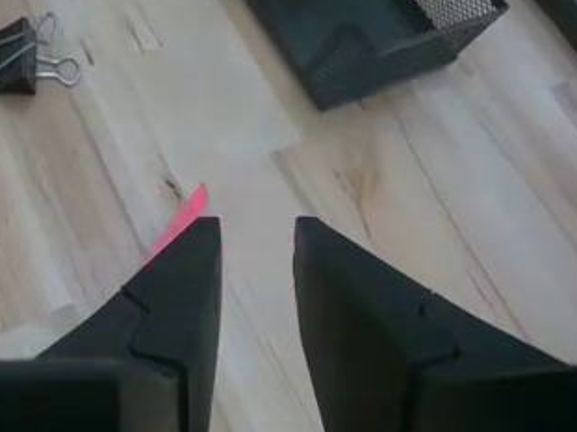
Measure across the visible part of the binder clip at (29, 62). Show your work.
Actual size ≈ 3.2 cm
Edge pixels: (22, 19), (34, 87)
Apparent size = √((34 − 22)² + (87 − 19)²) = 69 px
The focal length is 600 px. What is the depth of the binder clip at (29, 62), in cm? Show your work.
Distance = focal length × actual size ÷ apparent size = 600 × 3.2 ÷ 69 = 27.8 cm
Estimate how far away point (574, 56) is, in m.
0.39
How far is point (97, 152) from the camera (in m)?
0.26
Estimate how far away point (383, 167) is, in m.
0.30
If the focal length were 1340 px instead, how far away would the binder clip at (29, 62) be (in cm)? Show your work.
Distance = focal length × actual size ÷ apparent size = 1340 × 3.2 ÷ 69 = 62.1 cm
